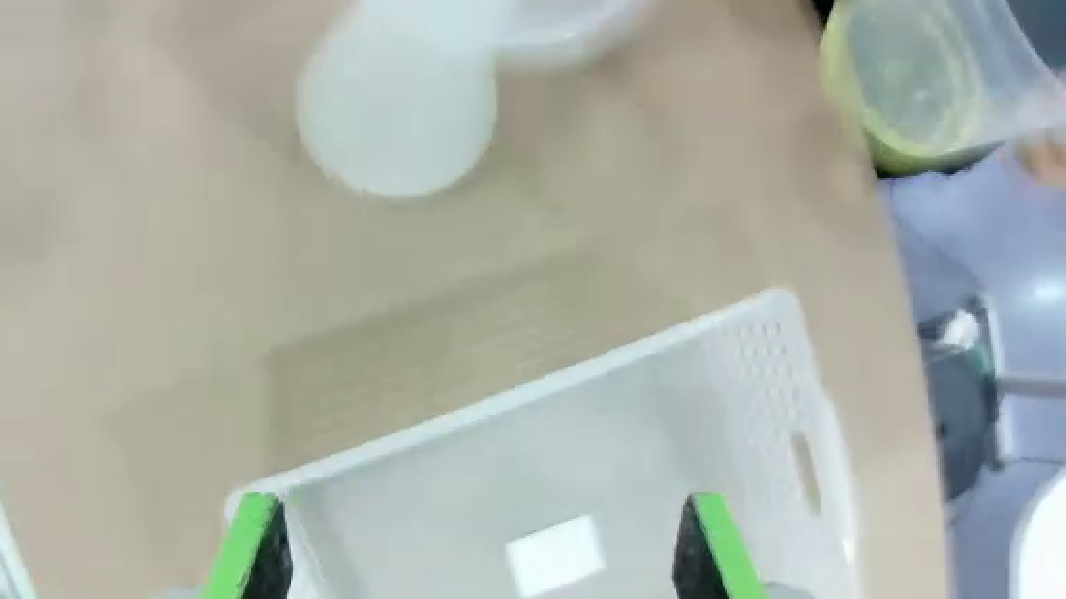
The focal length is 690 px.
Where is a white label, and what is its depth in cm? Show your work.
Pixel: (554, 557)
Edges: (510, 573), (597, 542)
Apparent size = √((597 − 510)² + (573 − 542)²) = 92 px
True size ≈ 5.3 cm
Depth = focal length × true size / apparent size = 690 × 5.3 / 92 = 39.8 cm
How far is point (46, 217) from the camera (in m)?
0.33
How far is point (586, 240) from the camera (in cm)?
38.3
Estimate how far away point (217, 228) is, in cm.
34.7
